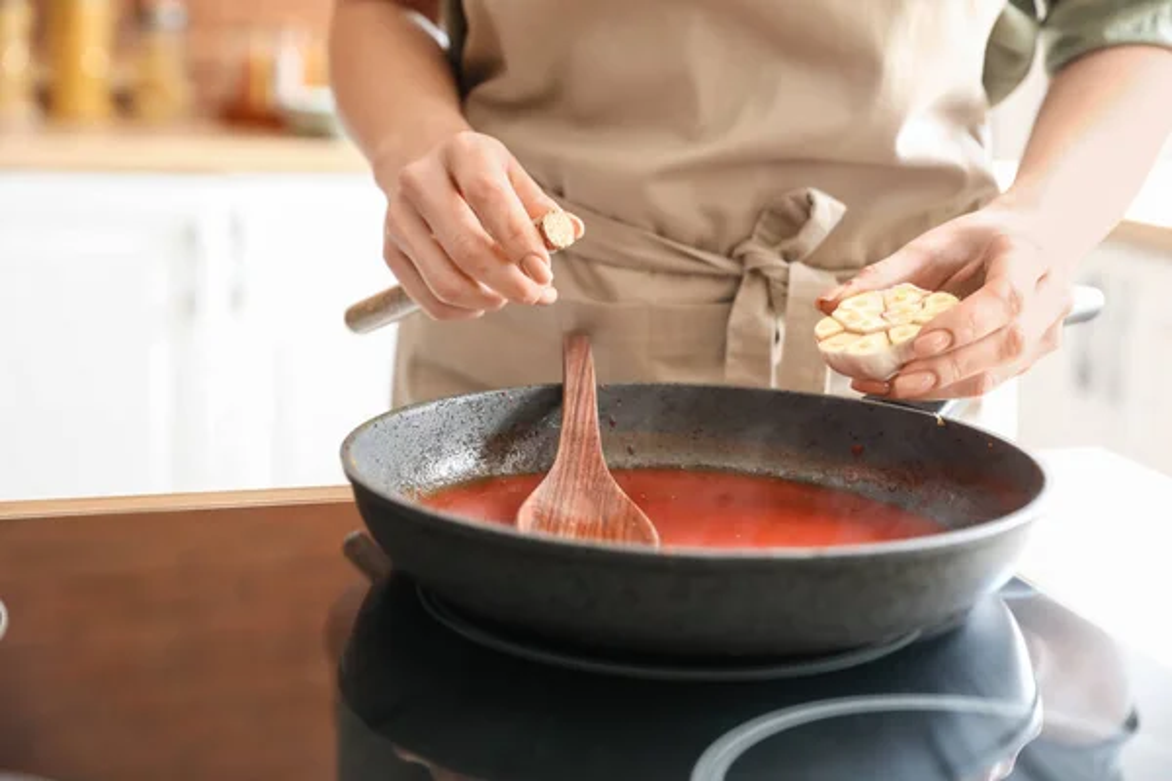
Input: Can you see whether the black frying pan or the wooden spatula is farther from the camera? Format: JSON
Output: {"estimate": "wooden spatula"}
